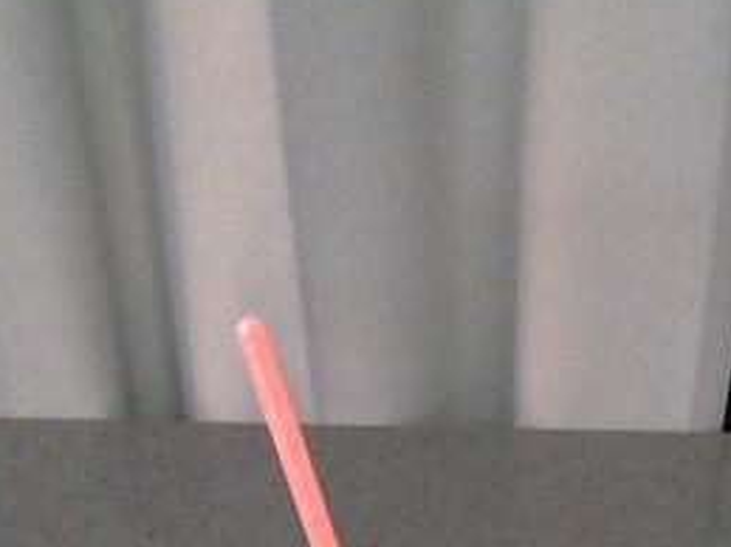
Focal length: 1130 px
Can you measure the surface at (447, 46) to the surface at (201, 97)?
Just about 12.5 centimeters.
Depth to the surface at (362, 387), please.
Somewhere near 64.6 centimeters.
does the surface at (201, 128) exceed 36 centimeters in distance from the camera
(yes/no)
yes
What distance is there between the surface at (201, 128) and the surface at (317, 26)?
Roughly 8.1 centimeters in a straight line.
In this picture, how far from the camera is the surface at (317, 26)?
It's roughly 54.5 centimeters from the lens.
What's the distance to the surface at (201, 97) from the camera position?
The surface at (201, 97) sits about 57.0 centimeters away.
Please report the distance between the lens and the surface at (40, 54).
Close to 57.2 centimeters.
